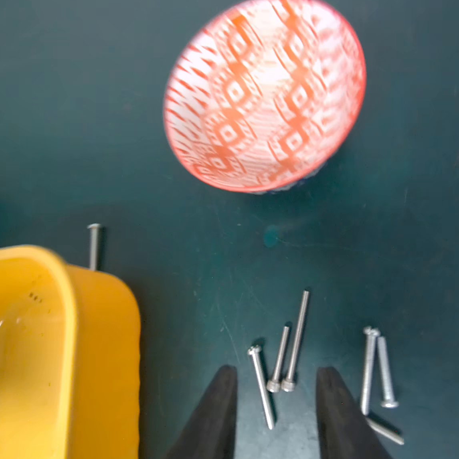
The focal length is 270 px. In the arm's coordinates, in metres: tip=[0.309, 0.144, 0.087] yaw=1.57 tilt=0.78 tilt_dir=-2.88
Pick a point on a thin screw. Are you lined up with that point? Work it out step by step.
Thin screw: pixel (255, 349)
Going straight down, the gripper lands at: (301, 355)
Offset right in the image ≈ -0.028 m
Offset up in the image ≈ 0.002 m
Image right, in the arm's axes = (cos(yaw), sin(yaw)) = (cos(1.57), sin(1.57)) = (0.001, 1.000)
Image up, in the arm's axes = (-sin(yaw), cos(yaw)) = (-1.000, 0.001)
Move = offset right × image right + offset up × image up = -0.028 × (0.001, 1.000) + 0.002 × (-1.000, 0.001) = (-0.002, -0.028) m
Goal = tip + move = (0.309, 0.144) + (-0.002, -0.028) = (0.307, 0.116) m
Length of the move = √((-0.002)² + (-0.028)²) = 0.028 m
Lined up (within 0.02 m)? 0.028 ≥ 0.02, so no
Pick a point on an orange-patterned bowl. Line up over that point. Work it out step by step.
Orange-patterned bowl: pixel (263, 99)
Going straight down, the gripper lands at: (301, 355)
Offset right in the image ≈ -0.021 m
Offset up in the image ≈ 0.163 m
Image right, in the arm's axes = (cos(yaw), sin(yaw)) = (cos(1.57), sin(1.57)) = (0.001, 1.000)
Image up, in the arm's axes = (-sin(yaw), cos(yaw)) = (-1.000, 0.001)
Move = offset right × image right + offset up × image up = -0.021 × (0.001, 1.000) + 0.163 × (-1.000, 0.001) = (-0.163, -0.021) m
Goal = tip + move = (0.309, 0.144) + (-0.163, -0.021) = (0.146, 0.123) m
Length of the move = √((-0.163)² + (-0.021)²) = 0.164 m
Lined up before moving (within 0.02 m)? 0.164 ≥ 0.02, so no
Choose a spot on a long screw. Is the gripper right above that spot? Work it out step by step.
Long screw: pixel (389, 403)
Going straight down, the gripper lands at: (301, 355)
Offset right in the image ≈ 0.048 m
Offset up in the image ≈ -0.021 m
Image right, in the arm's axes = (cos(yaw), sin(yaw)) = (cos(1.57), sin(1.57)) = (0.001, 1.000)
Image up, in the arm's axes = (-sin(yaw), cos(yaw)) = (-1.000, 0.001)
Move = offset right × image right + offset up × image up = 0.048 × (0.001, 1.000) + (-0.021) × (-1.000, 0.001) = (0.021, 0.048) m
Goal = tip + move = (0.309, 0.144) + (0.021, 0.048) = (0.330, 0.192) m
Length of the move = √(0.021² + 0.048²) = 0.052 m
Lined up (within 0.02 m)? 0.052 ≥ 0.02, so no
